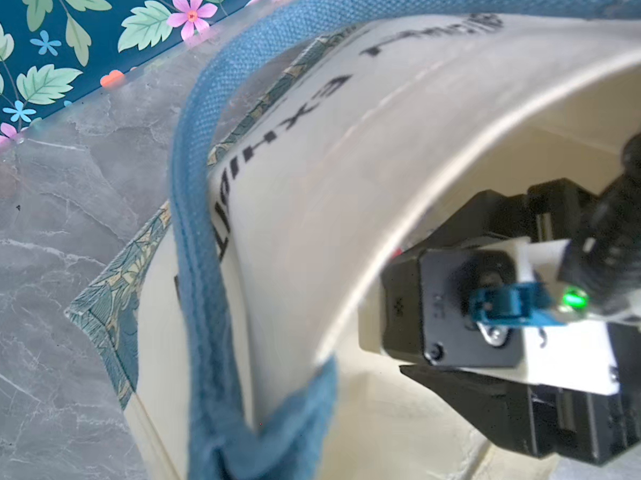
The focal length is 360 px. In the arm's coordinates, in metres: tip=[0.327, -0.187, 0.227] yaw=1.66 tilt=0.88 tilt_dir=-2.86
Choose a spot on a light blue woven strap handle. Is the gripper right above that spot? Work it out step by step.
Light blue woven strap handle: at (251, 472)
Spot straight below the gripper: (333, 417)
Offset right in the picture ≈ 0.003 m
Offset up in the picture ≈ -0.001 m
Picture right, in the arm's axes = (cos(yaw), sin(yaw)) = (cos(1.66), sin(1.66)) = (-0.089, 0.996)
Picture up, in the arm's axes = (-sin(yaw), cos(yaw)) = (-0.996, -0.089)
Move = offset right × picture right + offset up × picture up = 0.003 × (-0.089, 0.996) + (-0.001) × (-0.996, -0.089) = (0.001, 0.003) m
Goal = tip + move = (0.327, -0.187) + (0.001, 0.003) = (0.328, -0.184) m
Distance to move = √(0.001² + 0.003²) = 0.003 m
Lined up (within 0.02 m)? 0.003 < 0.02, so yes
